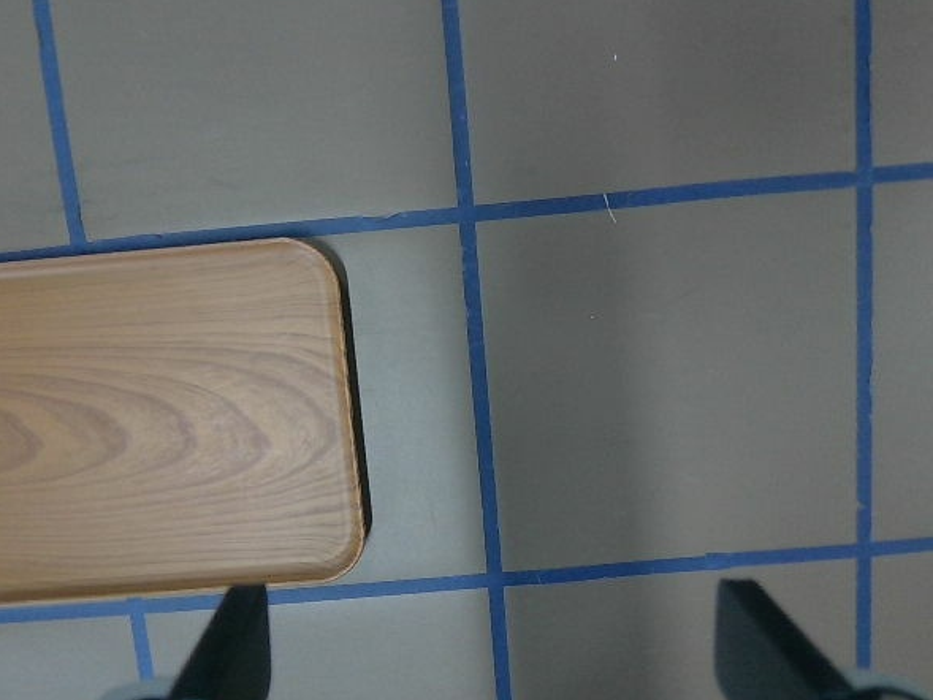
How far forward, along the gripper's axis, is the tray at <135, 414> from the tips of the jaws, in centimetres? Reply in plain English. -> Ignoring sideways offset, the tray at <135, 414> is ahead of the fingertips along the approach axis by 31.2 centimetres.
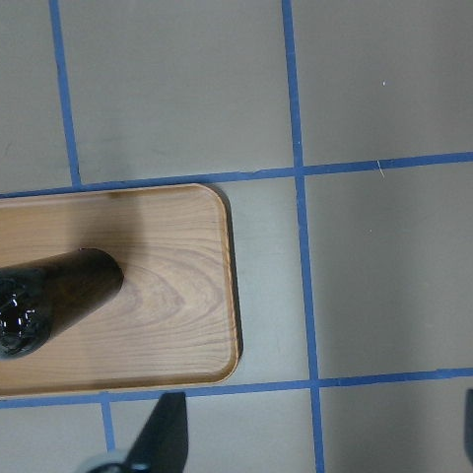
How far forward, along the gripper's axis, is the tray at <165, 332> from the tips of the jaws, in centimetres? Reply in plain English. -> Ignoring sideways offset, the tray at <165, 332> is ahead of the fingertips along the approach axis by 34.8 centimetres.
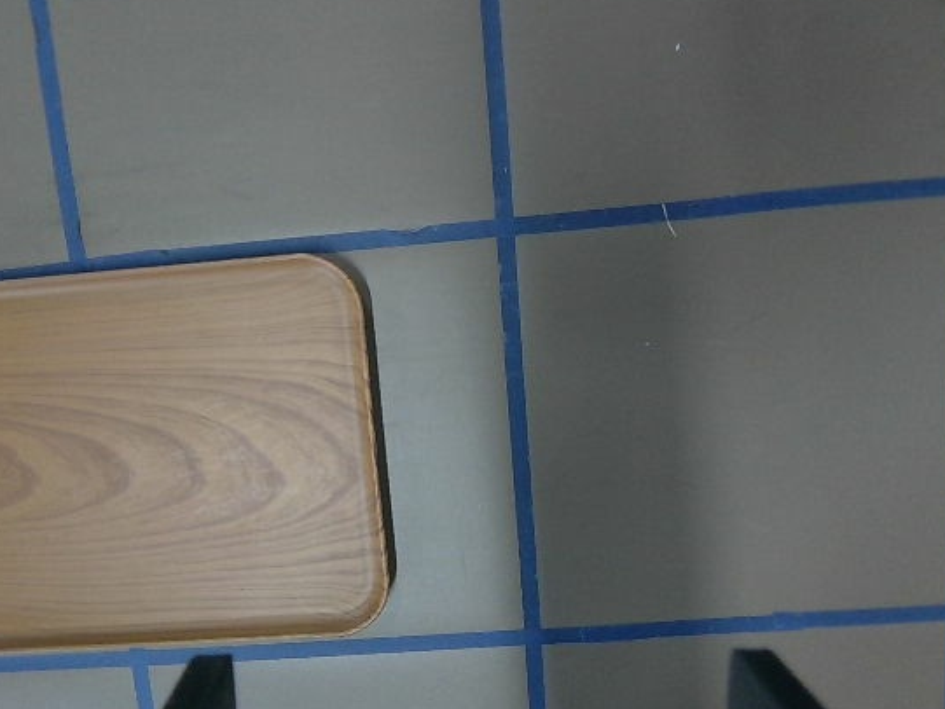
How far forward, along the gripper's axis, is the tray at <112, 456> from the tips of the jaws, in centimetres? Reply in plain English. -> Ignoring sideways offset, the tray at <112, 456> is ahead of the fingertips along the approach axis by 31.8 centimetres.
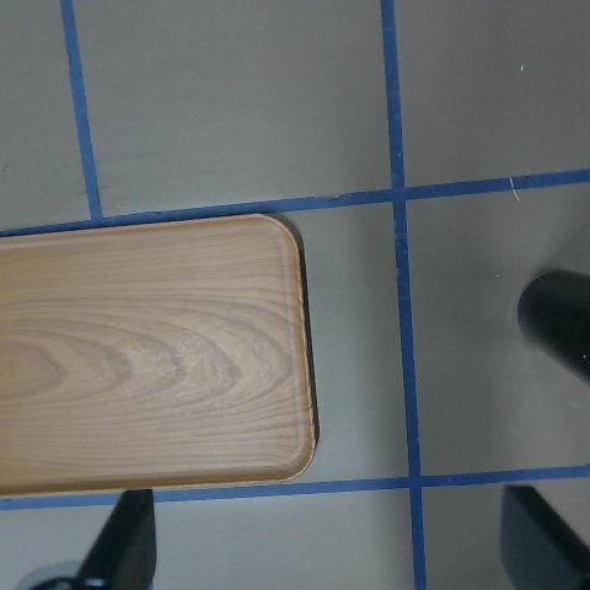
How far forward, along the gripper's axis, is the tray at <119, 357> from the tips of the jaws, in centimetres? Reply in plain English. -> Ignoring sideways offset, the tray at <119, 357> is ahead of the fingertips along the approach axis by 31.9 centimetres.
